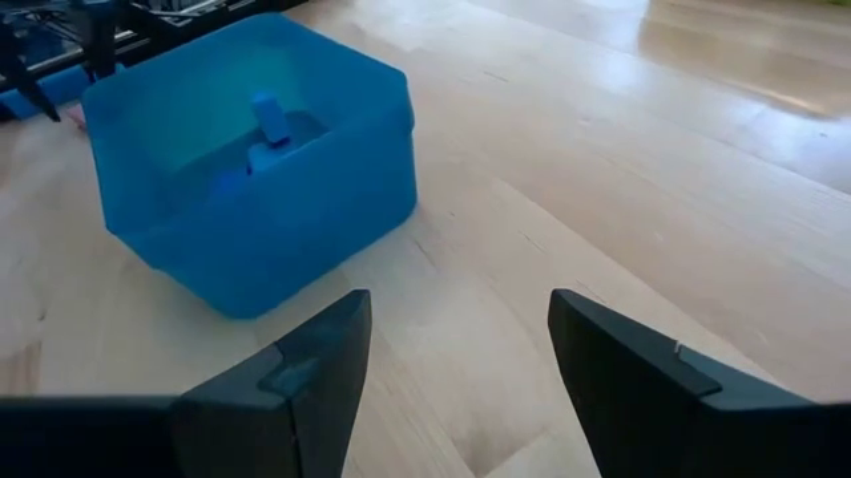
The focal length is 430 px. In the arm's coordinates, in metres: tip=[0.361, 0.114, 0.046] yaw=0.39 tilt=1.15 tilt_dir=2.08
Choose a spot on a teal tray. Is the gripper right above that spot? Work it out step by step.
Teal tray: pixel (253, 158)
Going straight down, the gripper lands at: (499, 402)
Offset right in the image ≈ -0.131 m
Offset up in the image ≈ 0.158 m
Image right, in the arm's axes = (cos(yaw), sin(yaw)) = (cos(0.39), sin(0.39)) = (0.925, 0.380)
Image up, in the arm's axes = (-sin(yaw), cos(yaw)) = (-0.380, 0.925)
Move = offset right × image right + offset up × image up = -0.131 × (0.925, 0.380) + 0.158 × (-0.380, 0.925) = (-0.181, 0.096) m
Goal = tip + move = (0.361, 0.114) + (-0.181, 0.096) = (0.180, 0.210) m
Distance to move = √((-0.181)² + 0.096²) = 0.205 m
Lined up (within 0.02 m)? 0.205 ≥ 0.02, so no
